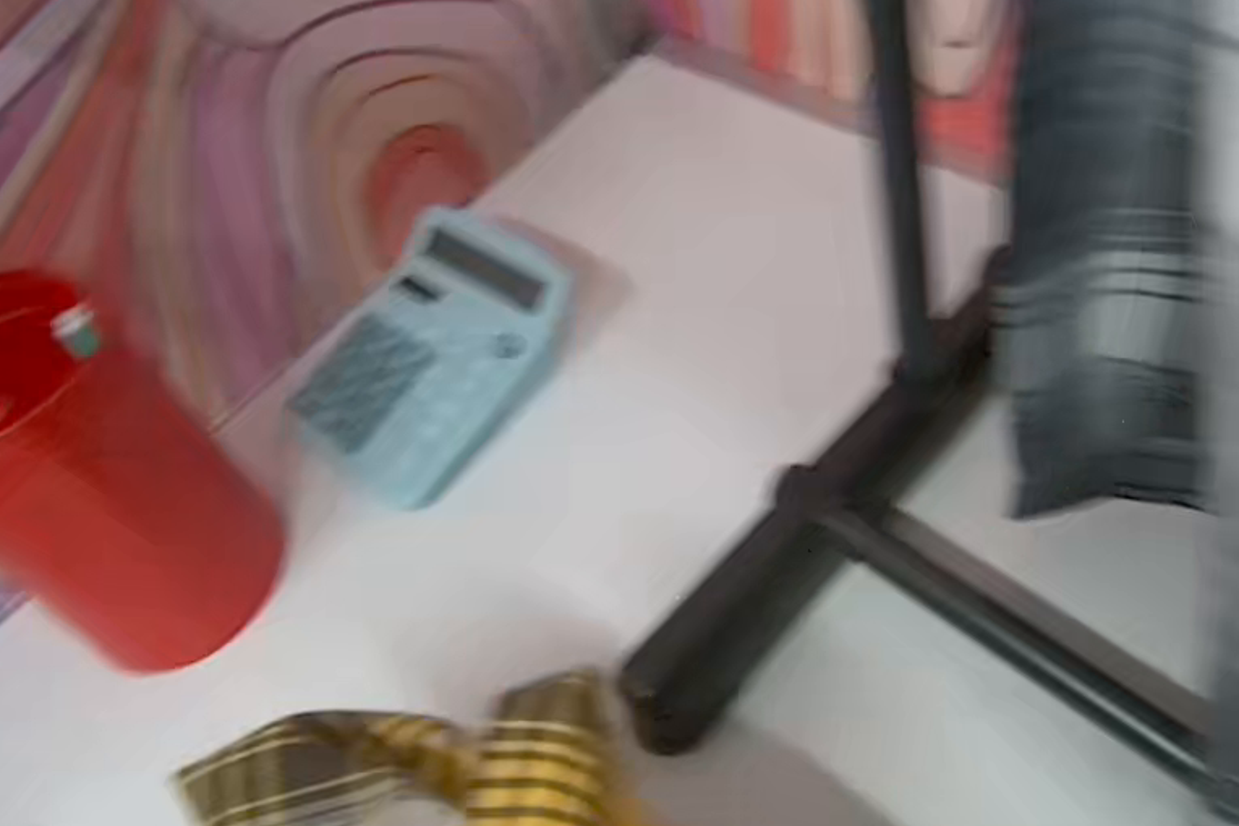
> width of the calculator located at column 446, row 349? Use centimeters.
about 15.1 centimeters
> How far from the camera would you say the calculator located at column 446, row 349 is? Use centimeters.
about 58.9 centimeters
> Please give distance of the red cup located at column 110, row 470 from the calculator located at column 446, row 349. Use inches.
about 7.1 inches
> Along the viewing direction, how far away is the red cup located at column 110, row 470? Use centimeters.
about 45.4 centimeters
